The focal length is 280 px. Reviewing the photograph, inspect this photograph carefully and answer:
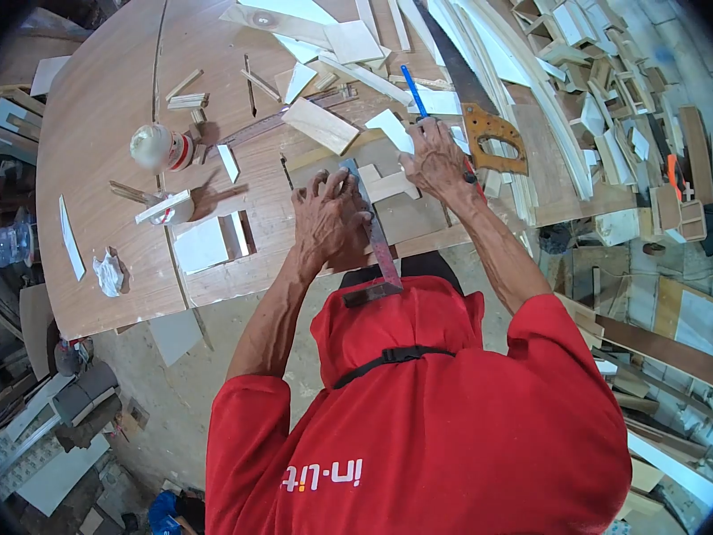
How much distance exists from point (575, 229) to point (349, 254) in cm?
143.4

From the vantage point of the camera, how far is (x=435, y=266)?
726 millimetres

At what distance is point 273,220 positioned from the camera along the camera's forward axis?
1.607ft

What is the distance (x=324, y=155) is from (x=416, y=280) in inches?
12.14

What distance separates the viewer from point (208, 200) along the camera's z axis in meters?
0.478

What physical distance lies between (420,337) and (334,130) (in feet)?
1.220

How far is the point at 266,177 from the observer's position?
476 mm

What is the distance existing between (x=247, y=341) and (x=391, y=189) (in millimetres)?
334

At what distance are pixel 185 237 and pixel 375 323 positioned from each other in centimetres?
39.0

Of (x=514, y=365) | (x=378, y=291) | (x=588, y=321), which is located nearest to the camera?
(x=514, y=365)

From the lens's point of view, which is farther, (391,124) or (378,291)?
(378,291)

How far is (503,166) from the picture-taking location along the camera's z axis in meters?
0.429

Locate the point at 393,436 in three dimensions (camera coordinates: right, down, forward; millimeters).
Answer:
(31, 140, 196)

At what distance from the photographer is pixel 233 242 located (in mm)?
477

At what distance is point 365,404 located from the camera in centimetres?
25.9

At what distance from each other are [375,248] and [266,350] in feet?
0.831

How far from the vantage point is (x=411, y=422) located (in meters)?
0.207

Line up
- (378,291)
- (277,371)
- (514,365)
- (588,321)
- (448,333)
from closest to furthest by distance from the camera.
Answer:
(514,365)
(277,371)
(448,333)
(378,291)
(588,321)

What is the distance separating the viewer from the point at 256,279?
0.509 meters

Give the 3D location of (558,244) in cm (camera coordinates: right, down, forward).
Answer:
(108.2, -13.5, 118.0)

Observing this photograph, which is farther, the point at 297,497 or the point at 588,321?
the point at 588,321

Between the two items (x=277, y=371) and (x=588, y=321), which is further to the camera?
(x=588, y=321)

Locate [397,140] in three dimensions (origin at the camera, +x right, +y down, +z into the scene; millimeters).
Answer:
(72, -223, 441)
